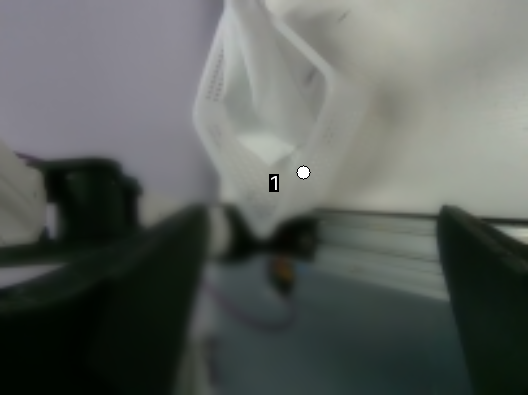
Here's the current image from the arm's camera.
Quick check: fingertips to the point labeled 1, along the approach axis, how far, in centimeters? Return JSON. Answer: {"estimate_cm": 25.4}
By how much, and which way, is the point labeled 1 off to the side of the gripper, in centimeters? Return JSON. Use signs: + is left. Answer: {"left_cm": 2.3}
